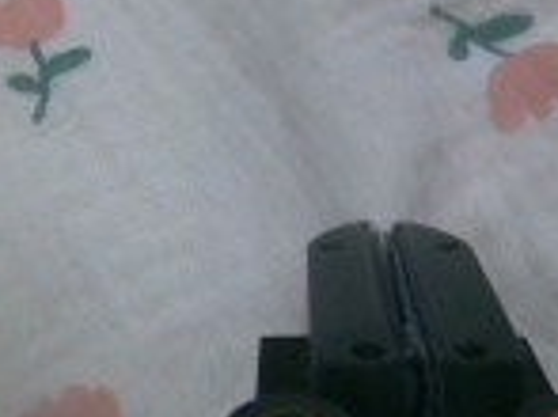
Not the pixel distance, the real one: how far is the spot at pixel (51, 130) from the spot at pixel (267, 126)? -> Around 34 millimeters
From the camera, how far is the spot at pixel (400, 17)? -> Around 134 millimeters
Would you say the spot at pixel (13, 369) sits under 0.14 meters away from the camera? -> Yes
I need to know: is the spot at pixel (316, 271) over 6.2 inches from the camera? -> No
